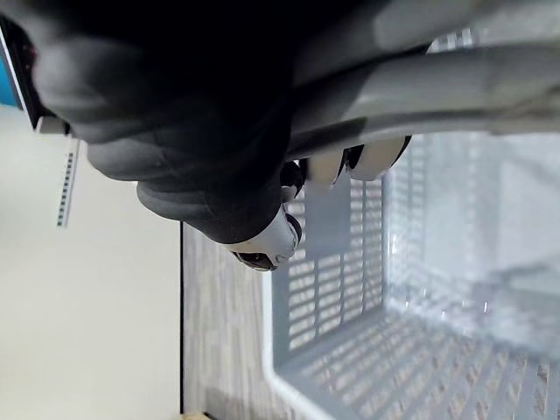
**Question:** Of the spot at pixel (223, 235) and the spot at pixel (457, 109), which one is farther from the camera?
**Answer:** spot at pixel (223, 235)

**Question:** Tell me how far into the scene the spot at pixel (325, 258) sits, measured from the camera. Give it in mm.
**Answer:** 266

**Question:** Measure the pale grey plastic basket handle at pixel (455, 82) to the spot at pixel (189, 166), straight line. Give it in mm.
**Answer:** 55

